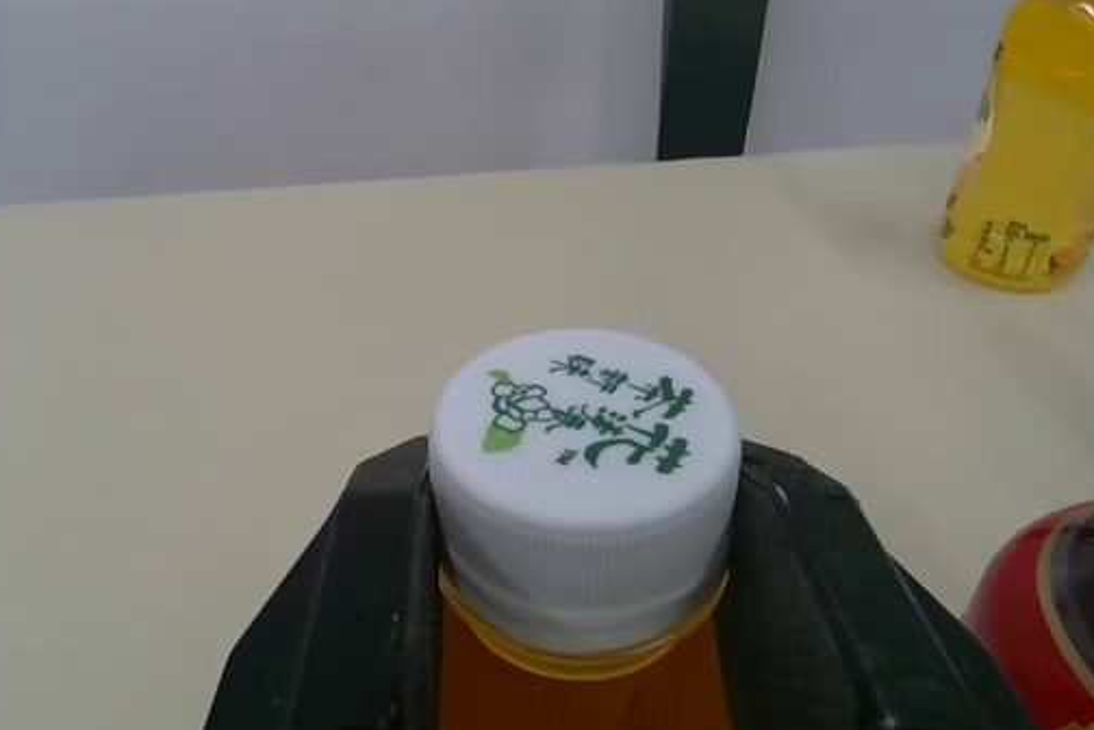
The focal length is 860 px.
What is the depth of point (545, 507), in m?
0.074
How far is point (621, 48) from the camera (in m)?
0.602
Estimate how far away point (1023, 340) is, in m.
0.348
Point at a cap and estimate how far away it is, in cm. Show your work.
Location: (584, 448)
Opposite edges: (435, 492), (734, 492)
Size in the image = 734 − 435 = 299 px
Real size ≈ 2.8 cm
Distance from the camera = focal length × real size ÷ size in the image = 860 × 2.8 ÷ 299 = 8.1 cm
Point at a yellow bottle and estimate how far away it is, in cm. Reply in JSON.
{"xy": [1082, 68], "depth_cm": 32.1}
